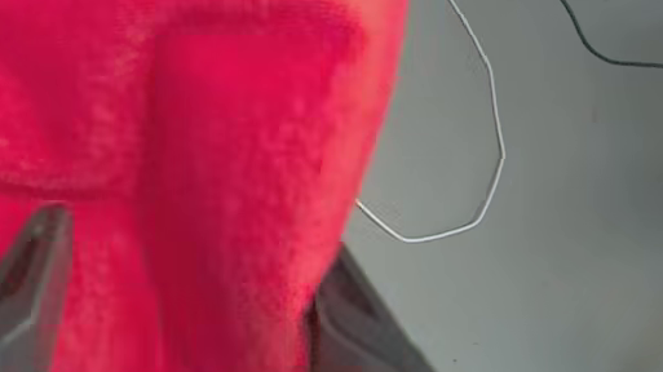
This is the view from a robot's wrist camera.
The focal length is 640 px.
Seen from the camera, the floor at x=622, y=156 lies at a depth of 105.5 cm.
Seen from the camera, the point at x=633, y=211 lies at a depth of 104.2 cm.
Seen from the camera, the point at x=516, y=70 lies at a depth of 97.2 cm.
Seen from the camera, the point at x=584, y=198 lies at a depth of 99.0 cm.
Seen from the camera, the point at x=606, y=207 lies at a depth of 101.2 cm.
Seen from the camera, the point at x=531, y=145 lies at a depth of 95.7 cm.
